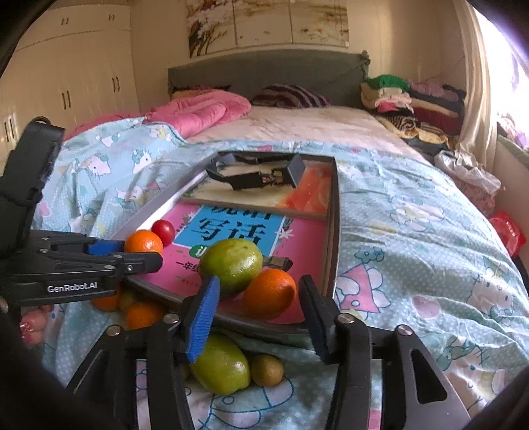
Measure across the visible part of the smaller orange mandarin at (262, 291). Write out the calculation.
Real span ~ 2.9 cm
Edges: (250, 282), (286, 310)
Apparent span = sqrt((286 - 250)**2 + (310 - 282)**2) = 46 px
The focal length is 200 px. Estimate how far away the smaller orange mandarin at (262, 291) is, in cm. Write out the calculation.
Depth = focal length * real span / apparent span = 200 * 2.9 / 46 = 12.6 cm
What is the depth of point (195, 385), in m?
0.106
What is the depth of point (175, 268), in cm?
18.4
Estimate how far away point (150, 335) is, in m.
0.061
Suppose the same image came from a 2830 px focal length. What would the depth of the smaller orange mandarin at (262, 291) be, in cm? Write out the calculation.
Depth = focal length * real span / apparent span = 2830 * 2.9 / 46 = 178.4 cm
